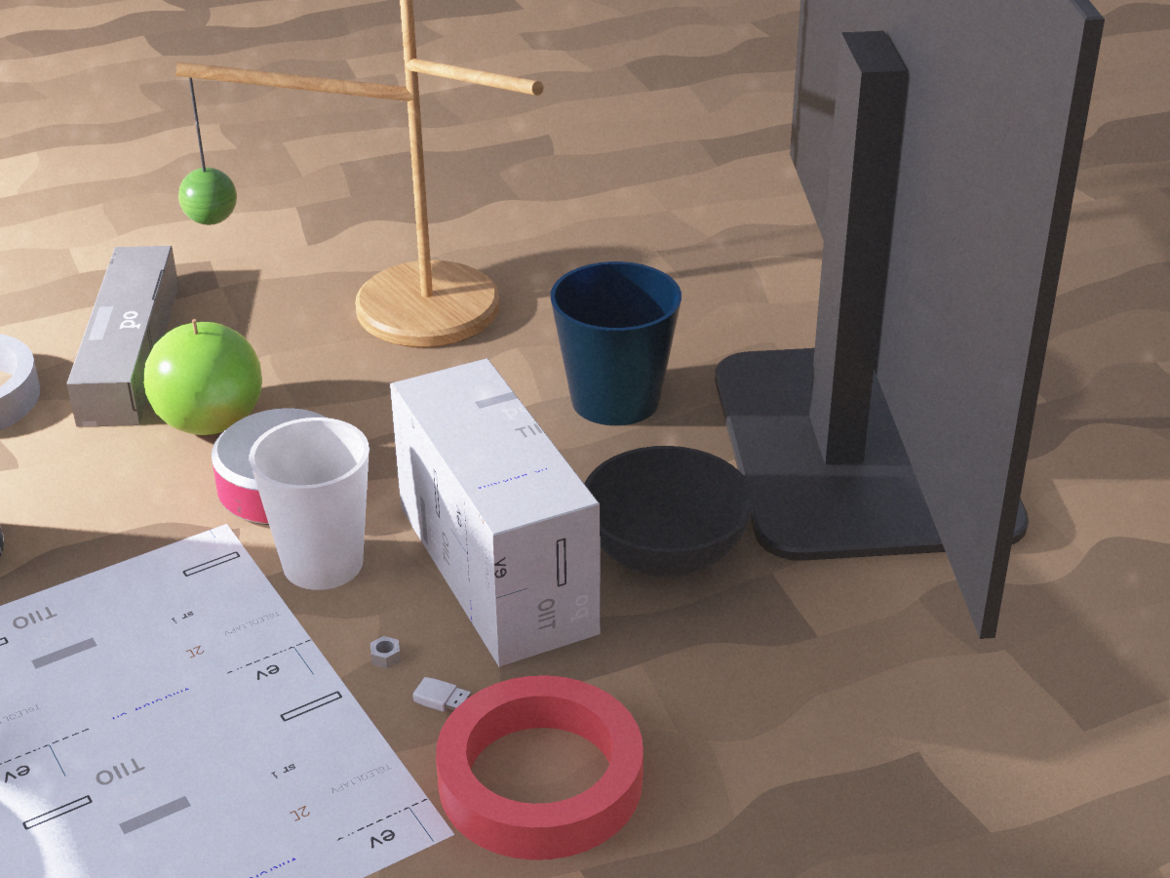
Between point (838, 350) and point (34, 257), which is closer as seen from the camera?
point (838, 350)

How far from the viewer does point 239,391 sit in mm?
1138

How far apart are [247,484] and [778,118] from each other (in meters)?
0.682

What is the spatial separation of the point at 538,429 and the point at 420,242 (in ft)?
0.976

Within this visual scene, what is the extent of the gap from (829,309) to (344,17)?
2.737 ft

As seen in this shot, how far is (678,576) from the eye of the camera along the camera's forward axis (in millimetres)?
1031

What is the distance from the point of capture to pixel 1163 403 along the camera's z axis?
1.193 meters

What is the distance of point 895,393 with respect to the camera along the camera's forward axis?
1.037 m

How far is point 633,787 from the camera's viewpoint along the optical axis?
88.9 centimetres

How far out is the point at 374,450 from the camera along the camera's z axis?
1.156 m

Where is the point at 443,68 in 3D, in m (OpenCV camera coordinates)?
(-0.092, -0.241, 1.139)

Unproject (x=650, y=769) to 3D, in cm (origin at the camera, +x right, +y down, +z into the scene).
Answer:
(3.5, 17.4, 92.6)

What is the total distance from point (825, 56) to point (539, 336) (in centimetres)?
28.1

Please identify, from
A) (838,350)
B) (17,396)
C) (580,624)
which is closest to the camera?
(580,624)

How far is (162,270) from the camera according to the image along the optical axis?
1.273 meters

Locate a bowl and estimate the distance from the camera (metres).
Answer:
(670, 509), 1.092 metres

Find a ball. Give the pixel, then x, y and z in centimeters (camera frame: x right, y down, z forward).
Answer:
(208, 196), at (-25.9, -16.6, 120.3)

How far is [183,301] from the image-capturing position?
1.307 m

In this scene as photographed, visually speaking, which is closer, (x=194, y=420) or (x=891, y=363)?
(x=891, y=363)
